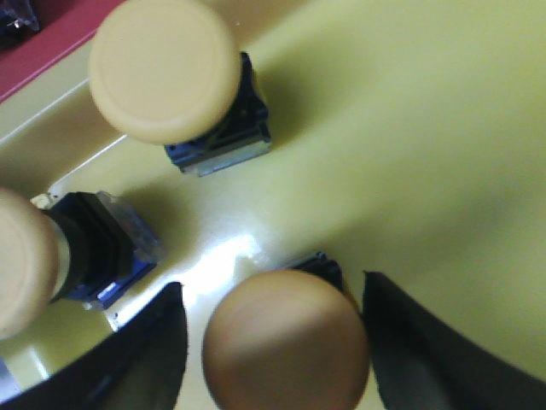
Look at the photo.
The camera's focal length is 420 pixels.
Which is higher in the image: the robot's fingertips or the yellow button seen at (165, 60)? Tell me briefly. In the image, the yellow button seen at (165, 60) appears higher than the robot's fingertips.
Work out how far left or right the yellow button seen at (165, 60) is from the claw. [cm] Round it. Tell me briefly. 3 cm to the left to line up with the yellow button seen at (165, 60).
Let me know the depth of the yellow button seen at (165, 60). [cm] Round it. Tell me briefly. 11 cm from the camera.
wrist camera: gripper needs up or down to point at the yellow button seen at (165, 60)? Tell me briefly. Shift up, then it points at the yellow button seen at (165, 60).
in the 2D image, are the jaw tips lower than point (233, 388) No.
